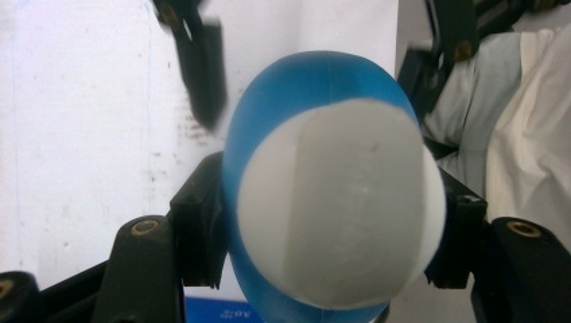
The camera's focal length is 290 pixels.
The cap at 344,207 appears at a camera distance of 6.3 cm.
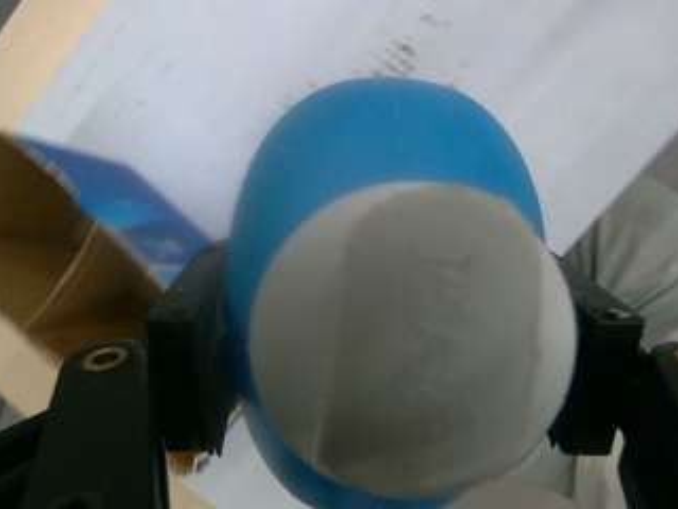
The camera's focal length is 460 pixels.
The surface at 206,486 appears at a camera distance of 47.9 cm.
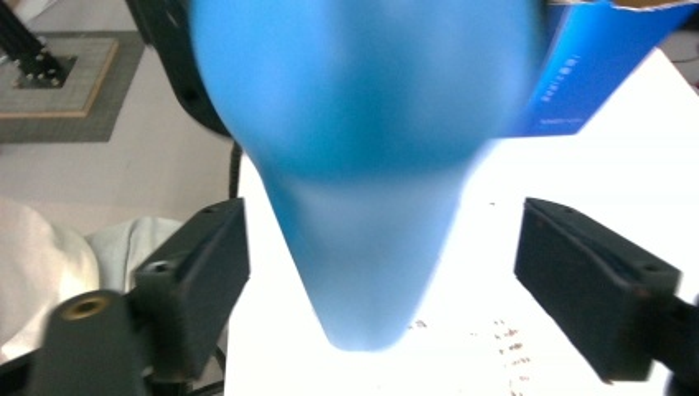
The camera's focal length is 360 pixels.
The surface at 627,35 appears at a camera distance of 29.3 cm.
